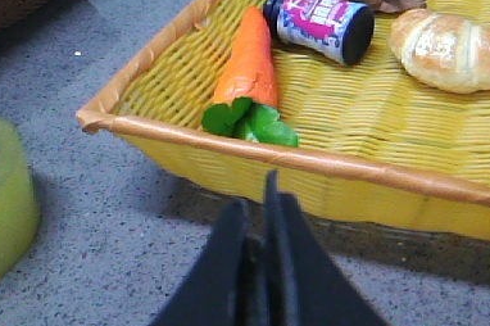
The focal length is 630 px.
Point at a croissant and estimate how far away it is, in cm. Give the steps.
Location: (456, 55)
Opposite edges: (445, 90), (466, 19)
Span in the image = √((466 - 445)² + (90 - 19)²) = 74 px
Real span ≈ 5.1 cm
Depth = focal length × real span / span in the image = 630 × 5.1 / 74 = 43.4 cm
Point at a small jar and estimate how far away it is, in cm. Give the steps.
Location: (305, 17)
Opposite edges: (265, 2), (370, 40)
Span in the image = √((370 - 265)² + (40 - 2)²) = 112 px
Real span ≈ 8.8 cm
Depth = focal length × real span / span in the image = 630 × 8.8 / 112 = 49.5 cm
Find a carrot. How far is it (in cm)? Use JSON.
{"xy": [248, 76], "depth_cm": 39.9}
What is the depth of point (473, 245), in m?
0.34
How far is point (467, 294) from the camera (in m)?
0.31
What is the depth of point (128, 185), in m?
0.39
